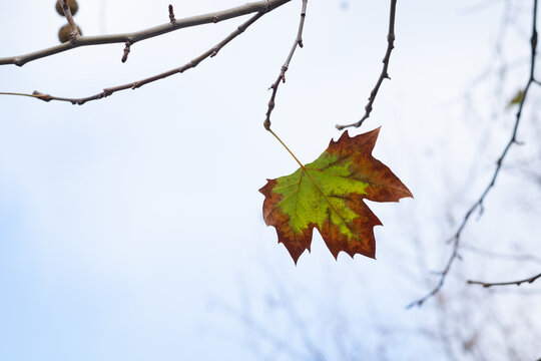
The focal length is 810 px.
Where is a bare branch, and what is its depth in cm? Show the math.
Pixel: (505, 283)
Edge pixels: (468, 284), (540, 277)
Size in the image = sqrt((540 - 468)^2 + (284 - 277)^2) = 72 px
Real size: about 9.0 cm
Distance = focal length * real size / size in the image = 810 * 9.0 / 72 = 101.2 cm
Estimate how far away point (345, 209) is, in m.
1.00
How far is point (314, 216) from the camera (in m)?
1.02
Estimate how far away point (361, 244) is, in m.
0.99
